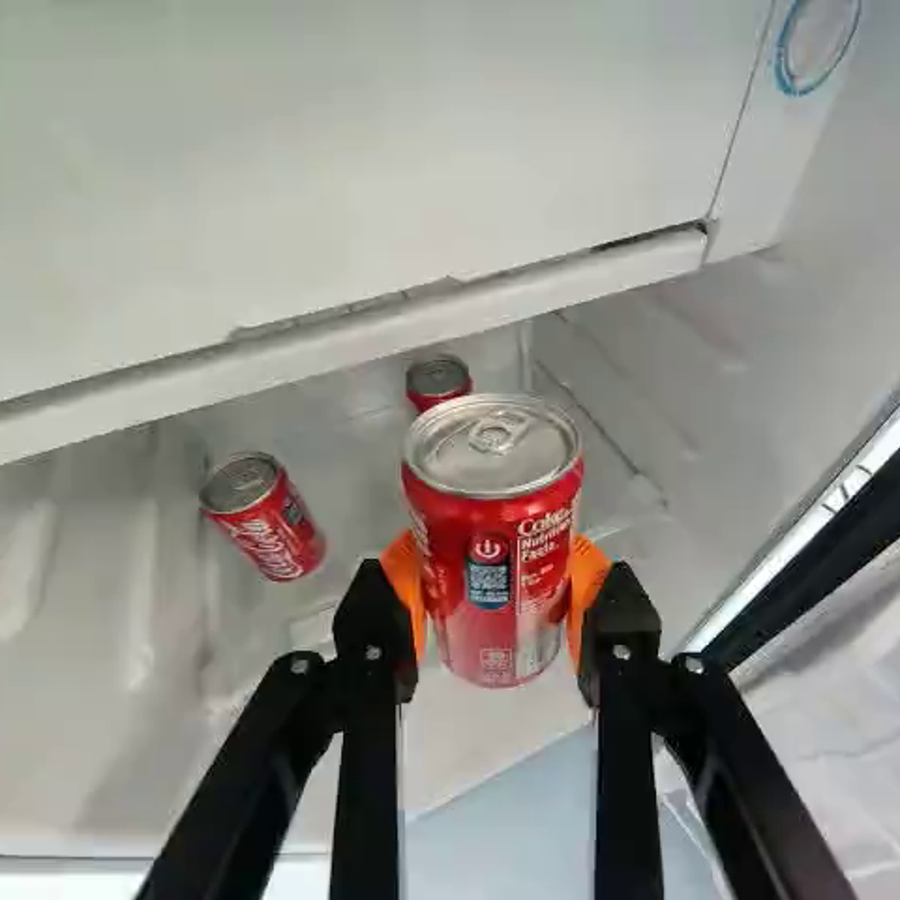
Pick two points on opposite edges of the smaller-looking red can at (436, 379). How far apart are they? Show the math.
Actual size ≈ 5.8 cm
Endpoints: (405, 393), (467, 367)
Apparent size = √((467 - 405)² + (393 - 367)²) = 67 px
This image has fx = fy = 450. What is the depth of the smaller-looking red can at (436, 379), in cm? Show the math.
Distance from the camera = focal length × actual size / apparent size = 450 × 5.8 / 67 = 39.0 cm
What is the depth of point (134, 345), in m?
0.140
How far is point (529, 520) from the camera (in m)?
0.118
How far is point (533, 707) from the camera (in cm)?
65.7
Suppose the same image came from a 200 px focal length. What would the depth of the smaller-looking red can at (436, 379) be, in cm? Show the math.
Distance from the camera = focal length × actual size / apparent size = 200 × 5.8 / 67 = 17.3 cm
